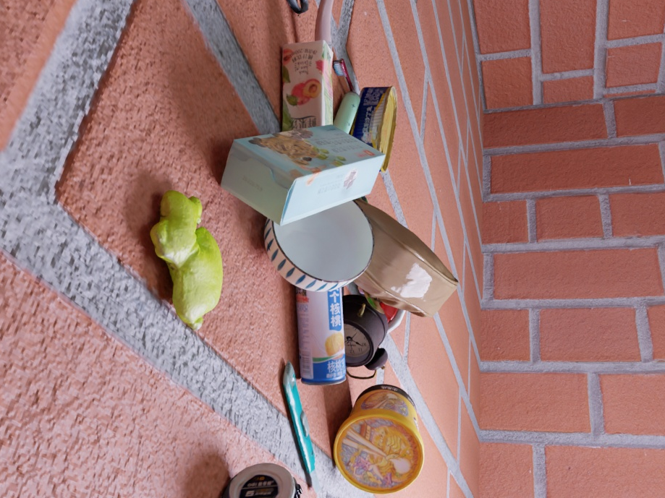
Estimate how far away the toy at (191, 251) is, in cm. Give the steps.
Endpoints: (167, 190), (208, 312)
Physical size ≈ 10.0 cm
Size in the image = sqrt((208 - 167)^2 + (312 - 190)^2) = 129 px
Focal length ≈ 660 px
Depth = focal length * physical size / size in the image = 660 * 10.0 / 129 = 51.2 cm
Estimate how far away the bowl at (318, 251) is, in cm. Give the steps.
Endpoints: (269, 259), (373, 234)
Physical size ≈ 11.3 cm
Size in the image = sqrt((373 - 269)^2 + (259 - 234)^2) = 107 px
Depth = focal length * physical size / size in the image = 660 * 11.3 / 107 = 69.7 cm
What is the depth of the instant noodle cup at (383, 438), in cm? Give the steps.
Endpoints: (378, 384), (378, 493)
Physical size ≈ 15.0 cm
Size in the image = 493 - 384 = 109 px
Depth = focal length * physical size / size in the image = 660 * 15.0 / 109 = 90.8 cm
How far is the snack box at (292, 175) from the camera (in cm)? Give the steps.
Endpoints: (220, 183), (384, 158)
Physical size ≈ 16.2 cm
Size in the image = sqrt((384 - 220)^2 + (183 - 158)^2) = 166 px
Depth = focal length * physical size / size in the image = 660 * 16.2 / 166 = 64.4 cm
